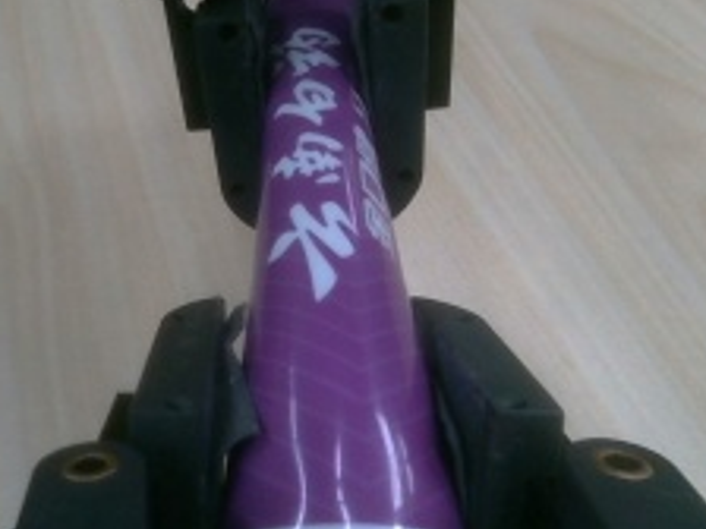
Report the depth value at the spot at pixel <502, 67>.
221 mm.

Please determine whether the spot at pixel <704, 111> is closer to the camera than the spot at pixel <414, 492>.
No.

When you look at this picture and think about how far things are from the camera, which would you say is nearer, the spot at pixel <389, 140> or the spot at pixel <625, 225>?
The spot at pixel <389, 140>.

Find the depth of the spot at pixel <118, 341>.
161 mm.

